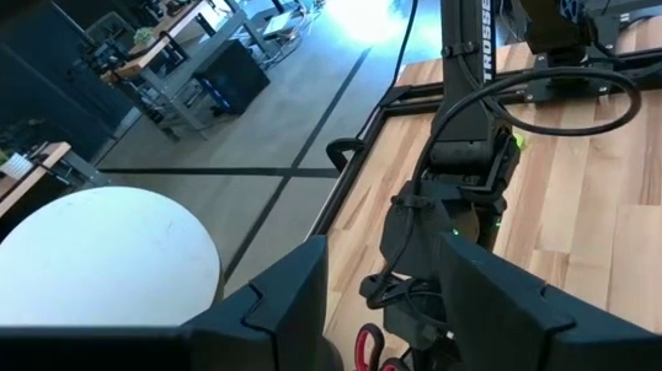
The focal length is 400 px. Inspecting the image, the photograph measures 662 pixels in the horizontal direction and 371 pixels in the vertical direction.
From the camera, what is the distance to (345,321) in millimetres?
596

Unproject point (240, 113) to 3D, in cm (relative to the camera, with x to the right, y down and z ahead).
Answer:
(-80.4, -64.4, 360.0)

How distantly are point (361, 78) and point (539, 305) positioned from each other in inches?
115.41

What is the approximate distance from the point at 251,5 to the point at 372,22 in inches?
81.11

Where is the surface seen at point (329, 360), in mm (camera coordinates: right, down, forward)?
(-2, 237, 538)

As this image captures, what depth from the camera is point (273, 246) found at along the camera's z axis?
83.83 inches

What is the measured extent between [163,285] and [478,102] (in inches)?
12.38

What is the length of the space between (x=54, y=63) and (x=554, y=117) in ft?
13.972

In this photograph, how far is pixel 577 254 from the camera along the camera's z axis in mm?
476

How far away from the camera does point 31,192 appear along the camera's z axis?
2.494 metres

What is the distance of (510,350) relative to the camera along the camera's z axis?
0.067 metres

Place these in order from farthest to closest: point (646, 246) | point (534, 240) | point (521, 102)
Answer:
1. point (521, 102)
2. point (534, 240)
3. point (646, 246)

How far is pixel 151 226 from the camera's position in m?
0.358

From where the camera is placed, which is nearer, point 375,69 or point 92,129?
point 375,69

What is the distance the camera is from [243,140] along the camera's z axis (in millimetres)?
3210

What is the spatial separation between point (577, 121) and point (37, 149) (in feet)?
10.065

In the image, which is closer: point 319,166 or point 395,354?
point 395,354

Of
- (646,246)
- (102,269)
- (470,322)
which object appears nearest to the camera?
(470,322)

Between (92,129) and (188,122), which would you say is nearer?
(188,122)

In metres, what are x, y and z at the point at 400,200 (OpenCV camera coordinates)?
(0.056, 0.012, 0.318)

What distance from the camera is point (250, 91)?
3614 mm

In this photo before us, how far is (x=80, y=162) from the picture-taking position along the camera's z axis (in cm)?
268.8

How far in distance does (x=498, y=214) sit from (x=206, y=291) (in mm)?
277
